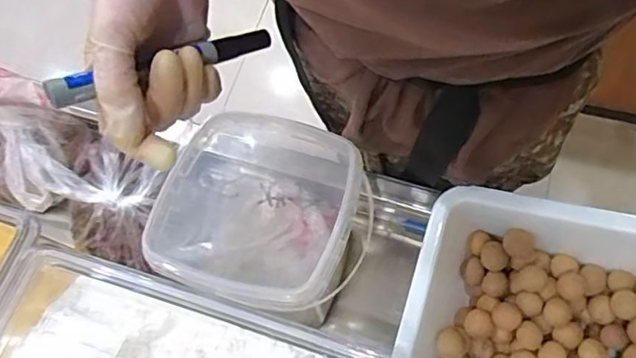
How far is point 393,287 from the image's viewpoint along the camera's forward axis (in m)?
0.56

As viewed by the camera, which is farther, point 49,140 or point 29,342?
point 49,140

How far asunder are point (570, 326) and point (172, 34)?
37.4 centimetres

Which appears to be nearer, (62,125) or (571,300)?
(571,300)

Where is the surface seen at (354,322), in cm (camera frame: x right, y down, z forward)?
(3.7, 13.7, 54.5)

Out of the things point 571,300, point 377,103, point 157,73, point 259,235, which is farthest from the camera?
point 259,235

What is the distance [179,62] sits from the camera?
333 millimetres

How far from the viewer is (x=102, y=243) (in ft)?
1.82

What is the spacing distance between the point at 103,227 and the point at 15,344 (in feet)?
0.43

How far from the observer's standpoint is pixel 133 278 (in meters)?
0.43

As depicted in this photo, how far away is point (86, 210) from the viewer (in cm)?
57.1

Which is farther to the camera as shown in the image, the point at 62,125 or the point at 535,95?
the point at 62,125

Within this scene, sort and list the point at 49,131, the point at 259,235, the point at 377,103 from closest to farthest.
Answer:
the point at 377,103 → the point at 259,235 → the point at 49,131

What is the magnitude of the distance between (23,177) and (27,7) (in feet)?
3.88

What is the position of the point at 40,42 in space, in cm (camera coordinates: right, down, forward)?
(-73.0, -36.8, 152.9)

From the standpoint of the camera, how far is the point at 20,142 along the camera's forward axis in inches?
21.95

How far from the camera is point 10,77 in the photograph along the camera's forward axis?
57.5cm

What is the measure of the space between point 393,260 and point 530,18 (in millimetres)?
383

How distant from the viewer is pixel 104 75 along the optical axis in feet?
1.02

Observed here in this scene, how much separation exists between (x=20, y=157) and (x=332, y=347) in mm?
365

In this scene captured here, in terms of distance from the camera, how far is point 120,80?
12.27 inches

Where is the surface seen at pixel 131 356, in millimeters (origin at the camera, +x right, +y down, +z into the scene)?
(-145, 139, 472)

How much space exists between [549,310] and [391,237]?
173 millimetres
